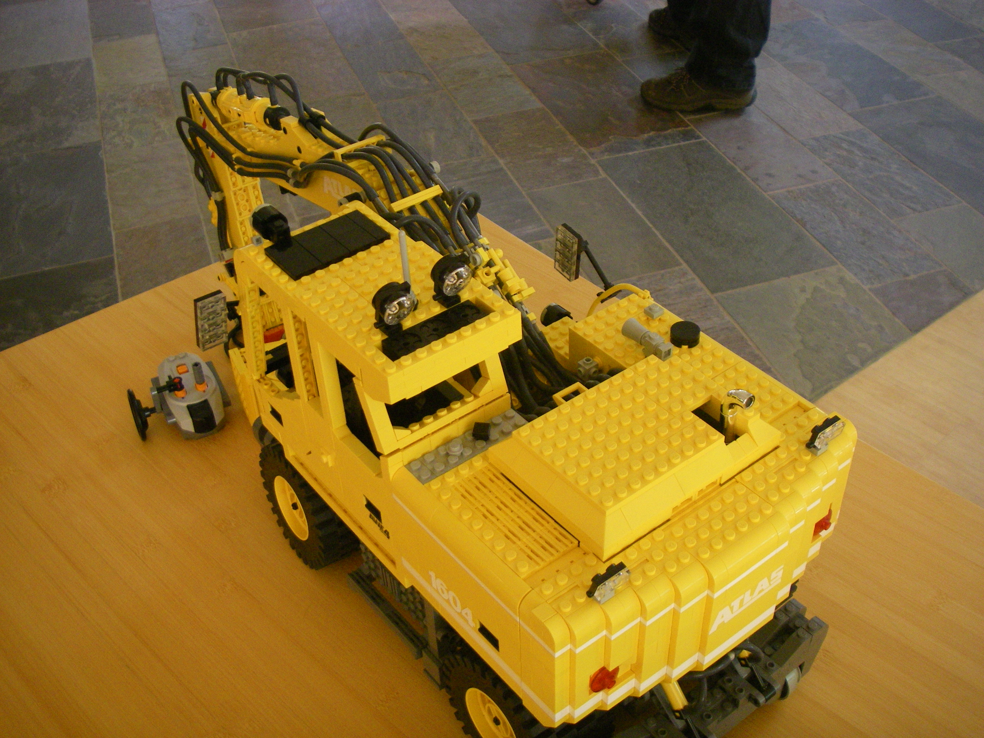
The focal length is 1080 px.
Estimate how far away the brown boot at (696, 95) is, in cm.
288.8
